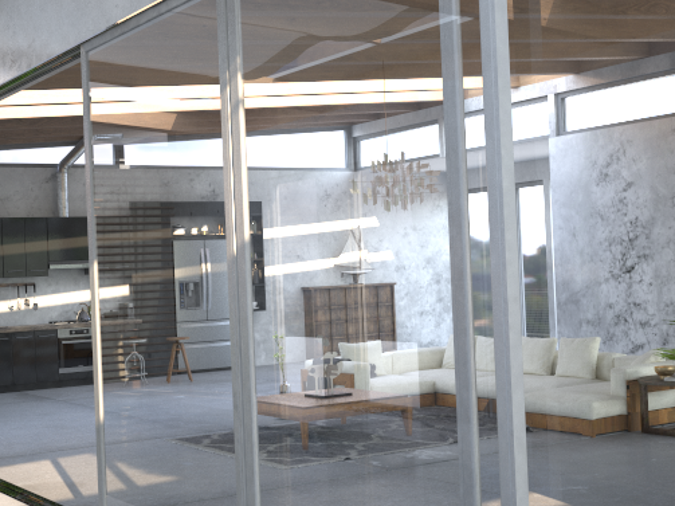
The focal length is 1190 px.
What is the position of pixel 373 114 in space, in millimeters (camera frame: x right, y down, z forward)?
(129, -488, 4204)

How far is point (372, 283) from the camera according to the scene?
4.25 m

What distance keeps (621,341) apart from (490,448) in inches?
24.6

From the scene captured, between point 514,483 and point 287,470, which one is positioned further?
point 287,470

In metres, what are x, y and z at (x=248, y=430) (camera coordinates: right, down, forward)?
(-0.37, 0.75, 5.10)

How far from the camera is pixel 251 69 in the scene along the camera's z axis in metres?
5.00

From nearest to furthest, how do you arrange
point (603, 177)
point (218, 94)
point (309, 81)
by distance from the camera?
point (603, 177) < point (309, 81) < point (218, 94)

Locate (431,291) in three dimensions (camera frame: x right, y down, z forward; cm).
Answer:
(31, 13, 393)

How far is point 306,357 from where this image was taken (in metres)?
4.67

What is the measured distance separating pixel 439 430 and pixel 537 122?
3.52ft

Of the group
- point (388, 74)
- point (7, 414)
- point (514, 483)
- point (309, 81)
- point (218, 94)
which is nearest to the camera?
point (514, 483)

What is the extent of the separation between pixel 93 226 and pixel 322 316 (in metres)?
2.51

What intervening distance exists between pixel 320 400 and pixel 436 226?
103 centimetres

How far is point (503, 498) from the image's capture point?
11.9 ft

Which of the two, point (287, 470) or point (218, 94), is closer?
point (287, 470)

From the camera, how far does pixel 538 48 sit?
3562mm

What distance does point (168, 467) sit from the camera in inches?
231

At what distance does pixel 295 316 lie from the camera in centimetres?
473

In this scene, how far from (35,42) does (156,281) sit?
7.39 feet

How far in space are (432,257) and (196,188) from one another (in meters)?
1.87

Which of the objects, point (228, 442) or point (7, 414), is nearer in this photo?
point (228, 442)

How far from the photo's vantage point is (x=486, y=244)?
145 inches

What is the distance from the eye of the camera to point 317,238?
180 inches
